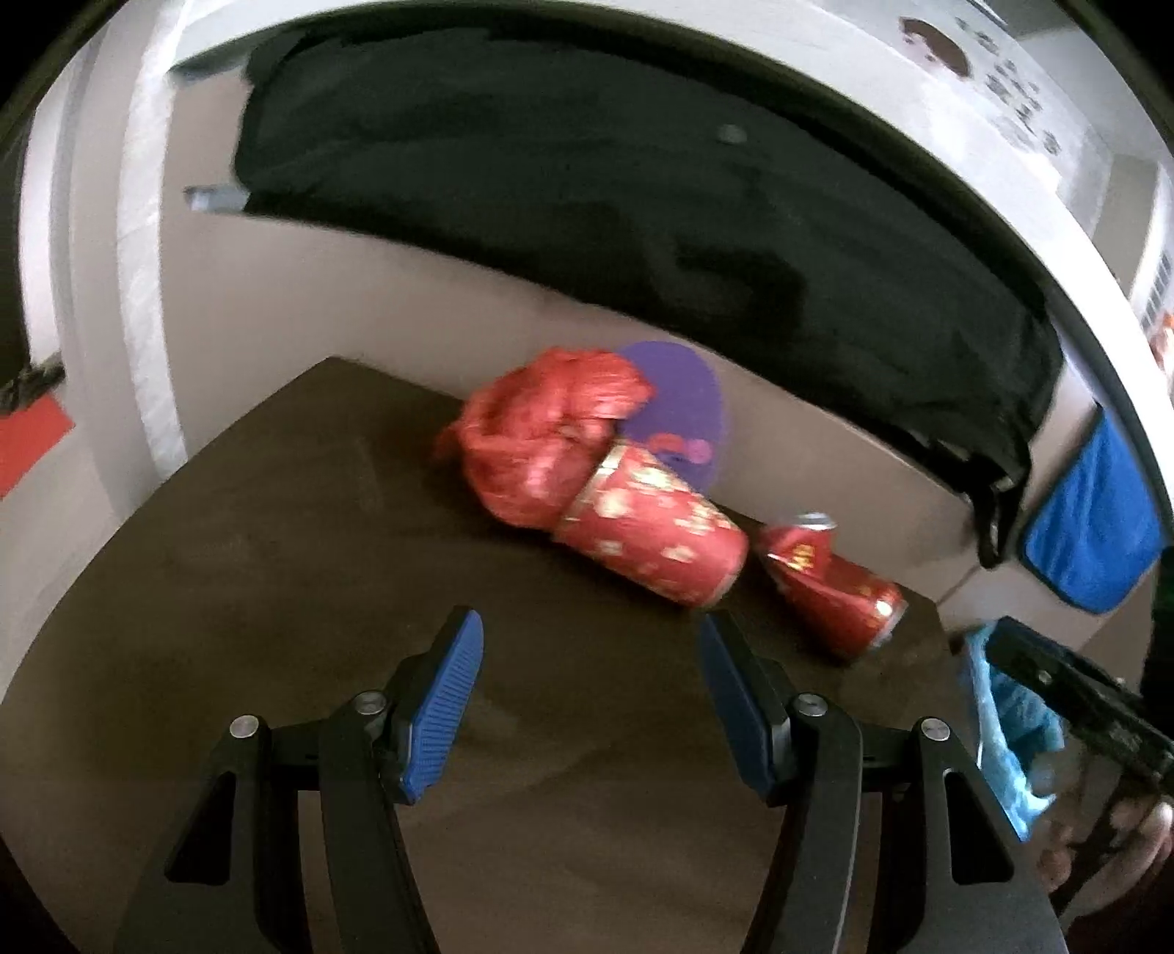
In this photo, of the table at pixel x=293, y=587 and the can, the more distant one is the can.
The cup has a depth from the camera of 20.2 cm.
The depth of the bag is 20.8 cm.
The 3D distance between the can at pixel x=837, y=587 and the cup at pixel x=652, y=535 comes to 12.7 cm.
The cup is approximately 5.3 cm in width.
